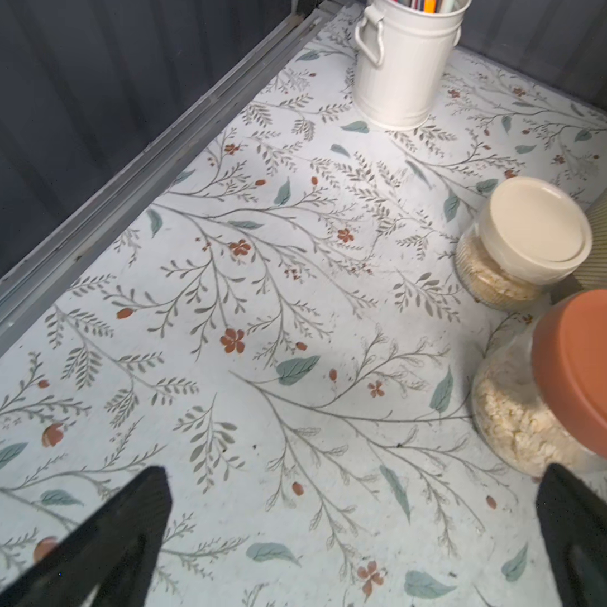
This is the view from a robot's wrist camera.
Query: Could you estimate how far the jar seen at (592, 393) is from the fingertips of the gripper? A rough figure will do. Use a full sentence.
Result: The jar seen at (592, 393) sits 14 cm from the gripper's fingertips.
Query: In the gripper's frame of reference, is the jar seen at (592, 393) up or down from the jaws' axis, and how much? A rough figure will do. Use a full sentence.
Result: The up/down offset of the jar seen at (592, 393) from the tool axis, in the end effector's frame, is 4 cm down.
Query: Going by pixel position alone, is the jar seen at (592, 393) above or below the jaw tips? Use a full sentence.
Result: In the photo, the jar seen at (592, 393) is above the jaw tips.
